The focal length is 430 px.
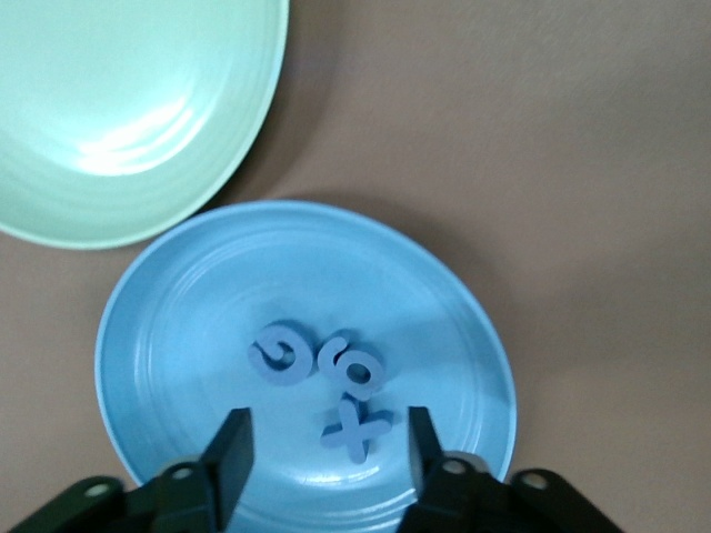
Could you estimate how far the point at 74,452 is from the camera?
263mm

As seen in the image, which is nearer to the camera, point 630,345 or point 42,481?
point 630,345

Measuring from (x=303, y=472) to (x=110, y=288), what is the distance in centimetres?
14.4

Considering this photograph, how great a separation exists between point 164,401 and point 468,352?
0.528 ft

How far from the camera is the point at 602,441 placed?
21.1 cm

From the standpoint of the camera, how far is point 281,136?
0.637 feet

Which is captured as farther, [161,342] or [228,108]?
[161,342]

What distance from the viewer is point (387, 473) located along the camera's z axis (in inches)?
8.85

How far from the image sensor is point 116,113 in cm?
19.6

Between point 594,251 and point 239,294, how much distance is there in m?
0.164

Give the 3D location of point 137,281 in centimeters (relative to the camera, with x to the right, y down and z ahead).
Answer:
(-10.0, 0.6, 19.4)

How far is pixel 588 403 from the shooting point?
0.678 feet

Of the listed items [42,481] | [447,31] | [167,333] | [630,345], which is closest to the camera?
[447,31]

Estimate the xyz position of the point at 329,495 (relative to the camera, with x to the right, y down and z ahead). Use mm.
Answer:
(-16, 125, 234)

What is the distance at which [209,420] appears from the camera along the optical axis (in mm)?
233

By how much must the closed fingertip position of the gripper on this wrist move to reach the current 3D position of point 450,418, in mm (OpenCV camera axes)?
(56, 13, 44)

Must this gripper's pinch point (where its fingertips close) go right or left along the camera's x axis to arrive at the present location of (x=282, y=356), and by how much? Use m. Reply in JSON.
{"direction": "left", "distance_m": 0.026}

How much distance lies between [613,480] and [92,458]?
0.297 metres

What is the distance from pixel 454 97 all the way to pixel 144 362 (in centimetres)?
19.7

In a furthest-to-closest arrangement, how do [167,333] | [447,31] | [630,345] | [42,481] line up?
[42,481], [167,333], [630,345], [447,31]

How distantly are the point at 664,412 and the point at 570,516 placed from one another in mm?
150

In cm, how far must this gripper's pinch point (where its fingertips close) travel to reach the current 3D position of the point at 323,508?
10.4

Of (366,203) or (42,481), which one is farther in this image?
(42,481)

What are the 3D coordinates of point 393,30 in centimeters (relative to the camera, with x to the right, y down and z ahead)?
(1.5, -9.8, 17.6)

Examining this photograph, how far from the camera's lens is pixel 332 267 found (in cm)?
19.6

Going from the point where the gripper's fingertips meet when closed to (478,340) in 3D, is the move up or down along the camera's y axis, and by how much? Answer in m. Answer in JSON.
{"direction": "up", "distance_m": 0.028}

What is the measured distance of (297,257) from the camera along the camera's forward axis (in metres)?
0.197
